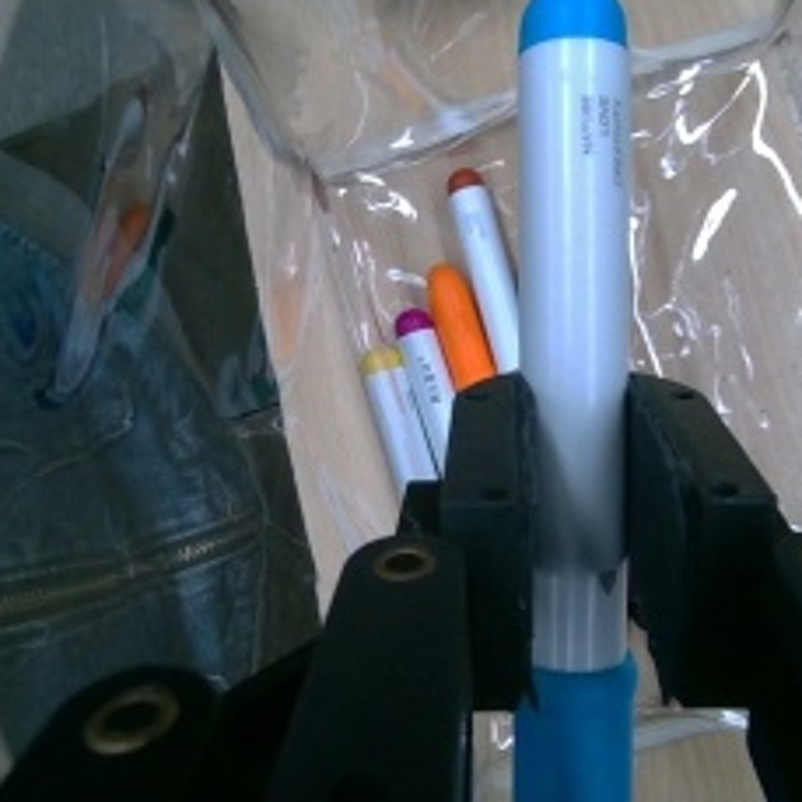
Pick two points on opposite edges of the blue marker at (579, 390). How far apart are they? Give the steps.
Physical span ≈ 1.2 cm
Edges: (534, 390), (625, 390)
Span in the image = 625 - 534 = 91 px
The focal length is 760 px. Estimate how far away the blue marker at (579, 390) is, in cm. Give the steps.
Distance from the camera = focal length × physical span / span in the image = 760 × 1.2 / 91 = 10.0 cm
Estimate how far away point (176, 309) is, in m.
0.321
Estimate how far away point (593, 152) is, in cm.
10.1
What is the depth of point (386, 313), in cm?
29.3
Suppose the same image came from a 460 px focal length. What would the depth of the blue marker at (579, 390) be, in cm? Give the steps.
Distance from the camera = focal length × physical span / span in the image = 460 × 1.2 / 91 = 6.1 cm
